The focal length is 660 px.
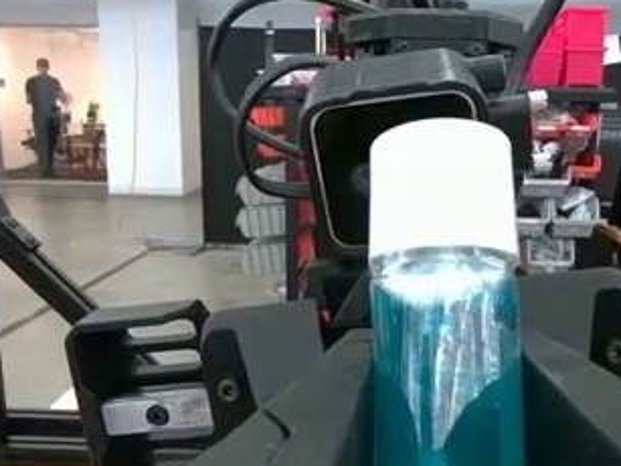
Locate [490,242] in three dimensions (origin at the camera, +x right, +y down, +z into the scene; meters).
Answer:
(0.024, 0.001, 0.086)

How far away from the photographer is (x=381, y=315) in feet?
0.288

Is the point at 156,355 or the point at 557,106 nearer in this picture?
the point at 156,355

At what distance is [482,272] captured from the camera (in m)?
0.085

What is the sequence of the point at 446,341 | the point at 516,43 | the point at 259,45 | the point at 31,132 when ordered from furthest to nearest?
the point at 31,132
the point at 259,45
the point at 516,43
the point at 446,341

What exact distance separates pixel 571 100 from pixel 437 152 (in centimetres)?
211.4

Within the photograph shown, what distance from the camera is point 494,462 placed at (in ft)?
0.261

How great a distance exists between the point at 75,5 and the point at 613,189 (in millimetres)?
4377

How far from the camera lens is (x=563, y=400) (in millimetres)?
77

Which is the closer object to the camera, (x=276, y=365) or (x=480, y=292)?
(x=480, y=292)

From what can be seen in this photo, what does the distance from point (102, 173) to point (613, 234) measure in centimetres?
425.6

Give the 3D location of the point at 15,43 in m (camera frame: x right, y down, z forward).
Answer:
(-2.219, -1.433, 5.212)

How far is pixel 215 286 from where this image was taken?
3.873m

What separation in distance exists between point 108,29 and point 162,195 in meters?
1.307

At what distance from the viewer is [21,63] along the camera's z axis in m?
5.239

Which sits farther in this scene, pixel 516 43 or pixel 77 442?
pixel 77 442

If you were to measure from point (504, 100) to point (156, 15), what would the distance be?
5.277m

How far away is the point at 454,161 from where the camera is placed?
8.9 centimetres

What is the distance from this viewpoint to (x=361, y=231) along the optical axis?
17.7 centimetres

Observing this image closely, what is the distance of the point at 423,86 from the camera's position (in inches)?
6.50

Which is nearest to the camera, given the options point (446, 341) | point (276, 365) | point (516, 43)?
point (446, 341)

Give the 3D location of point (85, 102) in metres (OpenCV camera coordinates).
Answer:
(-1.717, -1.008, 5.272)

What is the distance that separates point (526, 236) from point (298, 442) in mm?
2101
